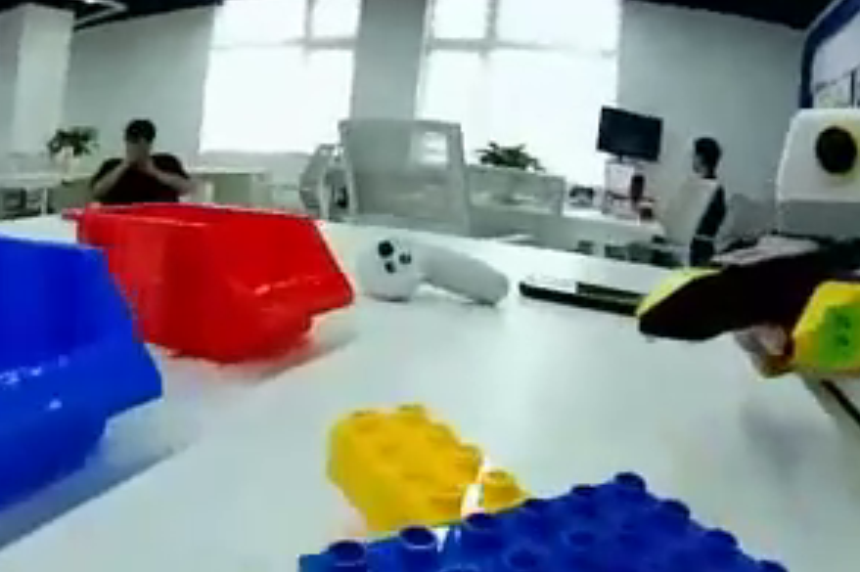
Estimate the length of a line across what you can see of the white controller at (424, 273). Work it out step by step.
Real size ≈ 13.6 cm
Edges: (356, 262), (509, 287)
Size in the image = sqrt((509 - 356)^2 + (287 - 262)^2) = 155 px
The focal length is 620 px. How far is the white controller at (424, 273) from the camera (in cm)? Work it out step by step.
Depth = focal length * real size / size in the image = 620 * 13.6 / 155 = 54.4 cm
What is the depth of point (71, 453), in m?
0.207
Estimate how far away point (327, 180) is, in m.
4.284
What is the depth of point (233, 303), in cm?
32.2
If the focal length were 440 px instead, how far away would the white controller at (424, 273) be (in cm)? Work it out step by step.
Depth = focal length * real size / size in the image = 440 * 13.6 / 155 = 38.6 cm
